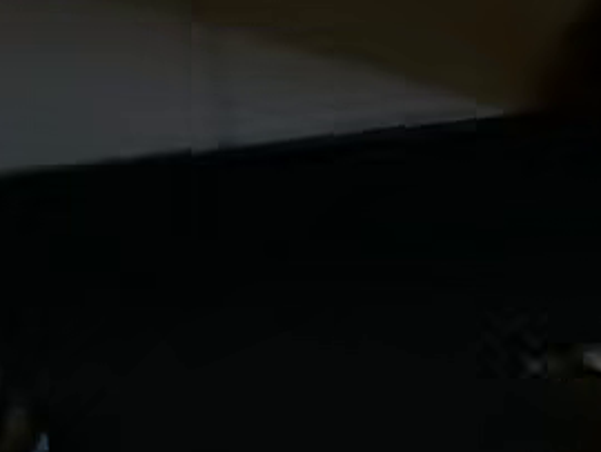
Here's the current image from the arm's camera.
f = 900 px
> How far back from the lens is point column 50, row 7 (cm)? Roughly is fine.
75 centimeters
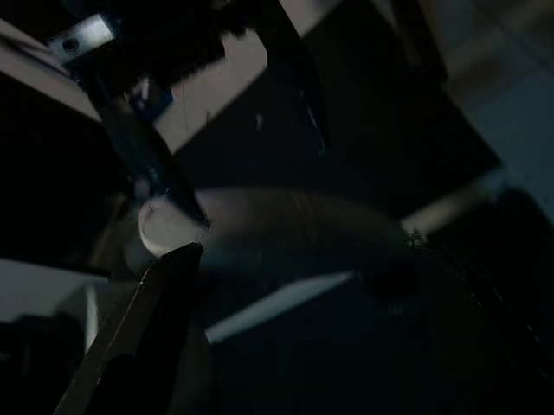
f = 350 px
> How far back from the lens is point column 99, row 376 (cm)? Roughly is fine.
6 centimeters
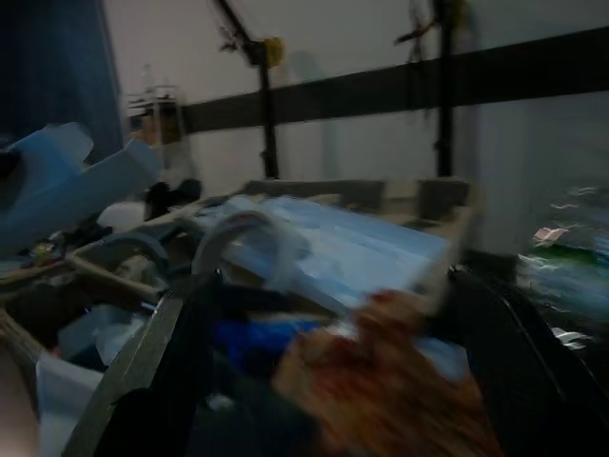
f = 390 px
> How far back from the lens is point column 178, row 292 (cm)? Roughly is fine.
8 centimeters
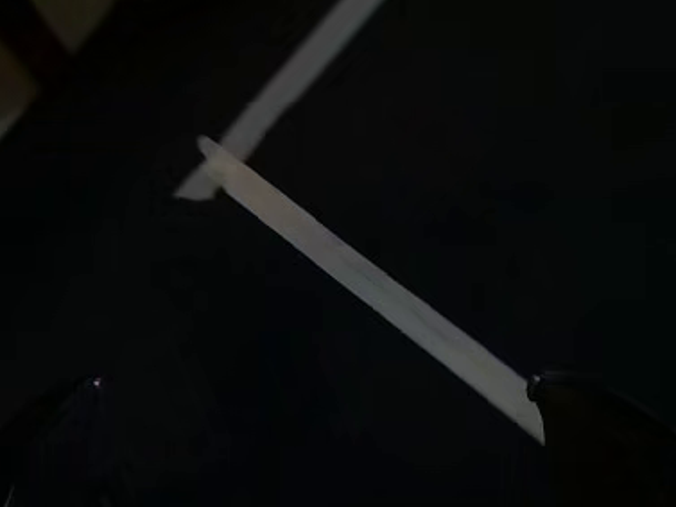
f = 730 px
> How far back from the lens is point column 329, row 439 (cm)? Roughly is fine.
66 centimeters
